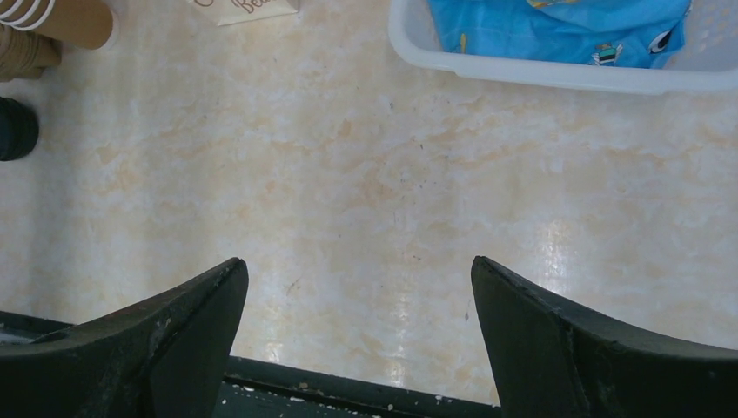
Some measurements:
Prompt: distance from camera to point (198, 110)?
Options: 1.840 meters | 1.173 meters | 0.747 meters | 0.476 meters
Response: 0.476 meters

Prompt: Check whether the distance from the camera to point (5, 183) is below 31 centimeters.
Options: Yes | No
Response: No

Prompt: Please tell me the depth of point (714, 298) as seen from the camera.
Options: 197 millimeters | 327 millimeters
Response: 327 millimeters

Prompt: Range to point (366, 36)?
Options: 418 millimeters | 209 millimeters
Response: 418 millimeters

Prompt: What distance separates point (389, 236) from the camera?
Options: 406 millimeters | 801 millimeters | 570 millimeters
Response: 406 millimeters

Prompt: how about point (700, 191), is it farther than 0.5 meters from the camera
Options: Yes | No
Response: No

